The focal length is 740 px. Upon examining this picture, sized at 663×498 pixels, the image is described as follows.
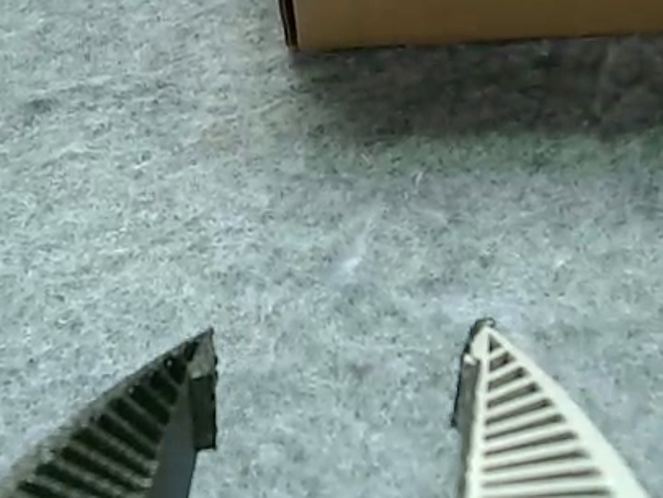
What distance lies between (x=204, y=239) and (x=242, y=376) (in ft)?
0.109

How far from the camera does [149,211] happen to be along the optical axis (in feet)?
0.559

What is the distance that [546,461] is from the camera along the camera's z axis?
0.095 metres

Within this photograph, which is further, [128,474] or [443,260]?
[443,260]

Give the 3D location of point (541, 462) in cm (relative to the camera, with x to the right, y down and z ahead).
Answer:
(2.6, 2.6, 9.5)

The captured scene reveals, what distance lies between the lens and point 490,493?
0.090m

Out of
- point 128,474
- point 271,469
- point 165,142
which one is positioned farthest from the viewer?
point 165,142

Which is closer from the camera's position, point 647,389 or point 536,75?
point 647,389

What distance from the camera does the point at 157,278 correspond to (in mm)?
165

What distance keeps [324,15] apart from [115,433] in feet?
0.361

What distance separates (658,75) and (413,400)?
0.311 ft

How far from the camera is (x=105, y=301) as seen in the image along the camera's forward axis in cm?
16.3

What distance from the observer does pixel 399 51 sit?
18.3 cm

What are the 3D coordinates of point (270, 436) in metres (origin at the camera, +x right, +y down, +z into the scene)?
(-0.013, 0.039, 0.152)

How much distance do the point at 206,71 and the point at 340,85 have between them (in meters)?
0.034

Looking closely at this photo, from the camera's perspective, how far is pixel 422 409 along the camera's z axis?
0.154 meters

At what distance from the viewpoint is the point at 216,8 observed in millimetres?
190

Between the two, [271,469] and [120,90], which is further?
[120,90]

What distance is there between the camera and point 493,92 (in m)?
0.178

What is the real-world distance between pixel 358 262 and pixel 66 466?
0.087m

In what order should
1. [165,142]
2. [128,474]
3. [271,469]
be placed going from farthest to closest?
[165,142] > [271,469] > [128,474]

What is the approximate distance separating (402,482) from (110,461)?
7.2cm

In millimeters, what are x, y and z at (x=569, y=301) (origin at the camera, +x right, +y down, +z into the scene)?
(49, 11, 160)
